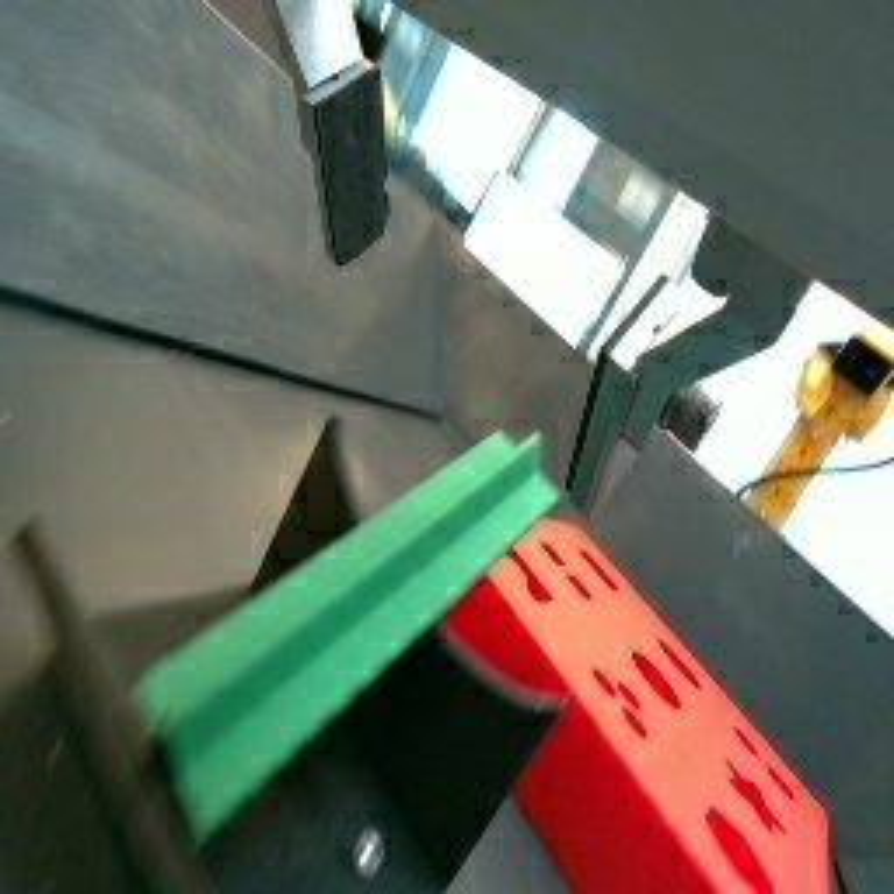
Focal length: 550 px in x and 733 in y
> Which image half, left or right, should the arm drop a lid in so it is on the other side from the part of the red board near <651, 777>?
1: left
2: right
1: left
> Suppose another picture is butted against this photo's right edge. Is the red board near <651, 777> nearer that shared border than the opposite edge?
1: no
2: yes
2: yes
